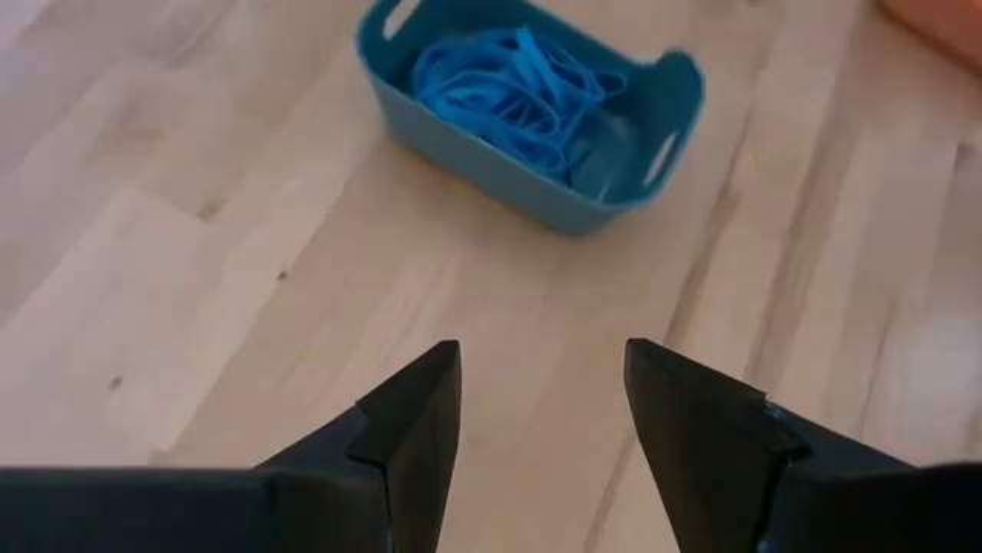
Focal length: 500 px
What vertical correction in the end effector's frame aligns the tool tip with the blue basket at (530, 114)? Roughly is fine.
2 in up
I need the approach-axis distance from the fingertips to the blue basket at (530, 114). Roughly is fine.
7 in
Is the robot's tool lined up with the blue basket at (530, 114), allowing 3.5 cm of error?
No
